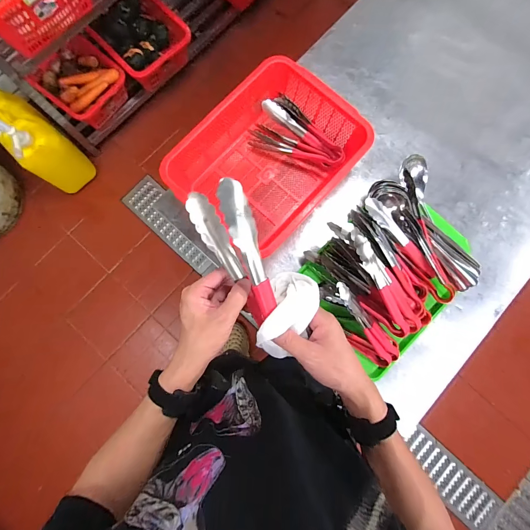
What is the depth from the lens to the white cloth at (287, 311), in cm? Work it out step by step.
Edge pixels: (299, 273), (278, 358)
Actual size across the line of sight ≈ 11.3 cm
Apparent size = sqrt((299 - 278)^2 + (358 - 273)^2) = 88 px
Focal length ≈ 300 px
Depth = focal length * actual size / apparent size = 300 * 11.3 / 88 = 38.5 cm
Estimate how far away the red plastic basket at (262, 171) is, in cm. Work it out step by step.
Edge pixels: (307, 69), (181, 201)
Actual size across the line of sight ≈ 41.6 cm
Apparent size = sqrt((307 - 181)^2 + (201 - 69)^2) = 182 px
Depth = focal length * actual size / apparent size = 300 * 41.6 / 182 = 68.6 cm
